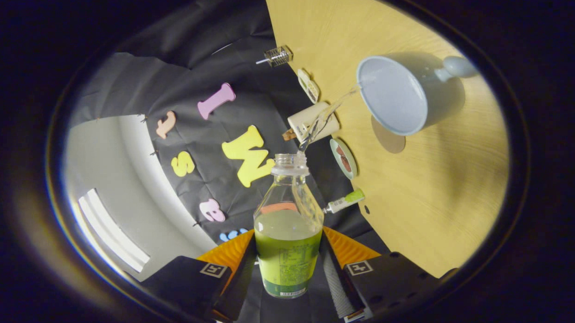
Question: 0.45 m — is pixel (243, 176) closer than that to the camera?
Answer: No.

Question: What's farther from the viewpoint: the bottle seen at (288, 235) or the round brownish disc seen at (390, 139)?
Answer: round brownish disc

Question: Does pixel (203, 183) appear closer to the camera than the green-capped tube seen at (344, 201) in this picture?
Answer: No.

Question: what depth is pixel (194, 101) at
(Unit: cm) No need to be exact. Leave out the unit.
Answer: 82

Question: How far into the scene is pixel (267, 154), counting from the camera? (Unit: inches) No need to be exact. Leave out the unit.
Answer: 35

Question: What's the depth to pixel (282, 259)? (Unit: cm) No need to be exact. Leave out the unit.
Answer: 9

